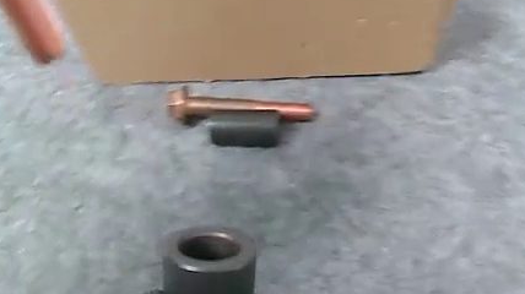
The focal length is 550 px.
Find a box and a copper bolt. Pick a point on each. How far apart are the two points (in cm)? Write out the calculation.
Box: at (151, 15), depth: about 27.1 cm
Copper bolt: at (184, 107), depth: about 28.5 cm
Difference across the image: about 4.5 cm
Depth difference = 28.5 - 27.1 = 1.4 cm
Distance = sqrt(difference across the image^2 + depth difference^2) = sqrt(4.5^2 + 1.4^2) = 4.7 cm
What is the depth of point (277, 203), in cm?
26.6
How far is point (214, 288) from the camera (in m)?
0.11
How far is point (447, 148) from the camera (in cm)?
26.9
